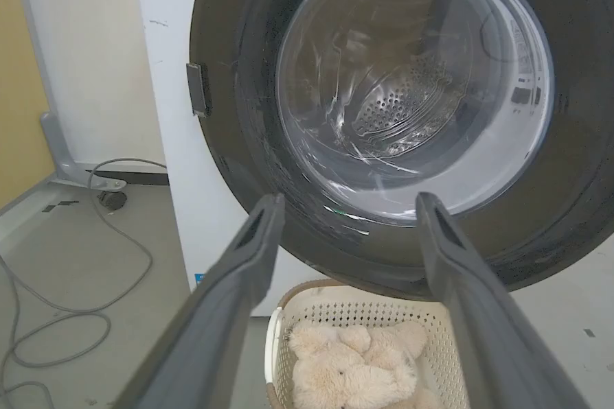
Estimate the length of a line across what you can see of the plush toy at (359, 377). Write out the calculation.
True size: about 17.2 cm
Edge pixels: (292, 372), (416, 383)
Apparent size = sqrt((416 - 292)^2 + (383 - 372)^2) = 124 px
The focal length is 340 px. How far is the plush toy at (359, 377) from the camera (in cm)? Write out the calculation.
Depth = focal length * true size / apparent size = 340 * 17.2 / 124 = 47.2 cm
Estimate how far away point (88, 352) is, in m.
0.578
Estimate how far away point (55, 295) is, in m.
0.671
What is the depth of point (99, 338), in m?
0.601
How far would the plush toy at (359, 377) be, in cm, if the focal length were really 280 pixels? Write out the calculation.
Depth = focal length * true size / apparent size = 280 * 17.2 / 124 = 38.8 cm
